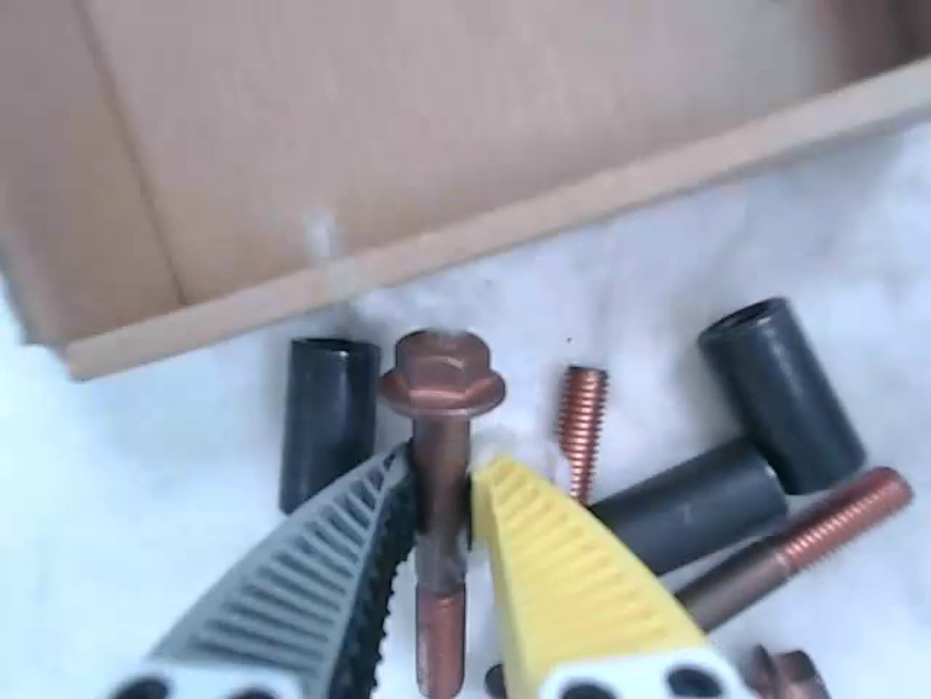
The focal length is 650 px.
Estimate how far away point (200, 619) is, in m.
0.084
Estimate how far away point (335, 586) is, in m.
0.090
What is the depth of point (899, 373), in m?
0.140
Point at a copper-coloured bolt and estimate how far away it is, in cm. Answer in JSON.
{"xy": [441, 385], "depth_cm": 11.3}
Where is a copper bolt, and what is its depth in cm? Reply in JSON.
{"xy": [584, 385], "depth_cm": 13.7}
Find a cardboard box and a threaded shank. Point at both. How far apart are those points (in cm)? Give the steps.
Cardboard box: at (224, 166), depth ≈ 14.4 cm
Threaded shank: at (867, 501), depth ≈ 13.2 cm
Offset in the image plane ≈ 15.1 cm
Depth offset = 14.4 − 13.2 = 1.2 cm
Total distance = √(offset in the image plane² + depth offset²) = √(15.1² + 1.2²) = 15.1 cm
